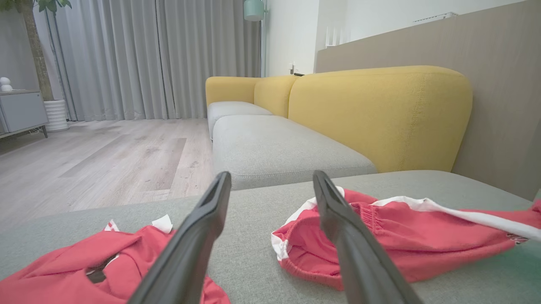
[request] How far from the camera would you say the shirt located at x=64, y=270 is? Reply in plain English.
[reply] The shirt located at x=64, y=270 appears at a camera distance of 18.7 centimetres.
[request] closer one? the red shorts located at x=401, y=245 / the spot at pixel x=378, y=187
Reply in plain English.
[reply] Weighing the red shorts located at x=401, y=245 against the spot at pixel x=378, y=187 for camera distance, the nearer is the red shorts located at x=401, y=245.
[request] Does the spot at pixel x=290, y=64 or the spot at pixel x=334, y=100 sit farther from the camera? Reply in plain English.
[reply] Of the spot at pixel x=290, y=64 and the spot at pixel x=334, y=100, the one with the larger depth is the spot at pixel x=290, y=64.
[request] Which is farther away in this picture, the spot at pixel x=304, y=160 or the spot at pixel x=185, y=36? Reply in plain English.
[reply] Of the spot at pixel x=304, y=160 and the spot at pixel x=185, y=36, the more distant from the viewpoint is the spot at pixel x=185, y=36.
